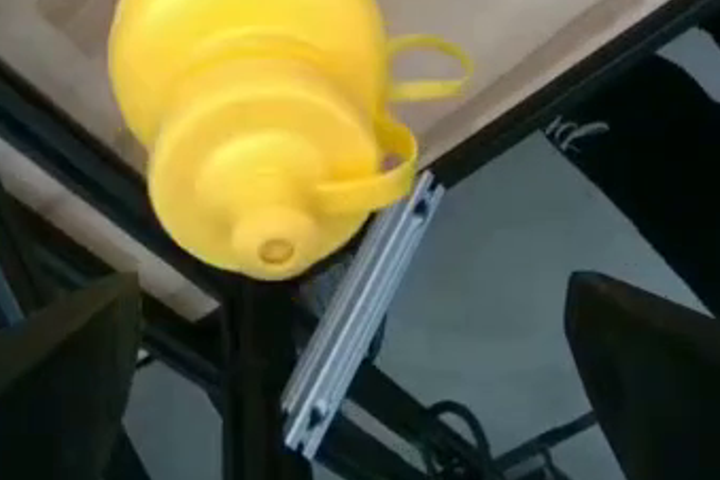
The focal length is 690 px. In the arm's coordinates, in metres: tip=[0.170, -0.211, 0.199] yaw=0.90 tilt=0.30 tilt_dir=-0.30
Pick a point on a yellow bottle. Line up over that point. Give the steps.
Yellow bottle: at (251, 52)
Spot straight below the gripper: (334, 193)
Gap right in the image ≈ -0.013 m
Gap up in the image ≈ 0.018 m
Image right, in the arm's axes = (cos(yaw), sin(yaw)) = (cos(0.90), sin(0.90)) = (0.622, 0.783)
Image up, in the arm's axes = (-sin(yaw), cos(yaw)) = (-0.783, 0.622)
Move = gap right × image right + gap up × image up = -0.013 × (0.622, 0.783) + 0.018 × (-0.783, 0.622) = (-0.022, 0.001) m
New position = tip + move = (0.170, -0.211) + (-0.022, 0.001) = (0.148, -0.210) m
Length of the move = √((-0.022)² + 0.001²) = 0.022 m
Lined up already (within 0.02 m)? 0.022 ≥ 0.02, so no
